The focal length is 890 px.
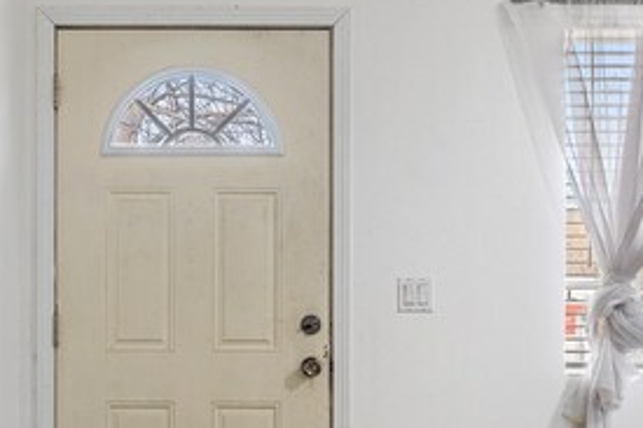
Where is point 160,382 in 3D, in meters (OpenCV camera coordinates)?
(-0.54, 0.57, 2.93)

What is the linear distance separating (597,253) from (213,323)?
4.20ft

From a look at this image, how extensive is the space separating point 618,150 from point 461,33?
639 mm

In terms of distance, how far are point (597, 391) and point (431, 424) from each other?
536 mm

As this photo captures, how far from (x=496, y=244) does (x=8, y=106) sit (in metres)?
1.66

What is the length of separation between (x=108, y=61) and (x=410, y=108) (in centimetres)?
102

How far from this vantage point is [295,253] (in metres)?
3.02

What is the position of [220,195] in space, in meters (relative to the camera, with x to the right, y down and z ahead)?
(-0.34, -0.06, 3.01)

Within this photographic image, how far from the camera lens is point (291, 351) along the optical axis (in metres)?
2.99

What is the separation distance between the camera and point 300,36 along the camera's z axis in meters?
3.11

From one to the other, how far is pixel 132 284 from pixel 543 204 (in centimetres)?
140

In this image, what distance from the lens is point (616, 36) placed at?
320cm

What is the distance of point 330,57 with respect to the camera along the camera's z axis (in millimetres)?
3112

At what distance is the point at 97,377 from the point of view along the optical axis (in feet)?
9.49

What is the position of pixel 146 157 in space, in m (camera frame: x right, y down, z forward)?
(-0.59, -0.19, 2.98)

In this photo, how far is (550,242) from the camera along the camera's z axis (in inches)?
123

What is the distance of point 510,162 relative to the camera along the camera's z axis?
3139 millimetres

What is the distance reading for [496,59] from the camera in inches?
125
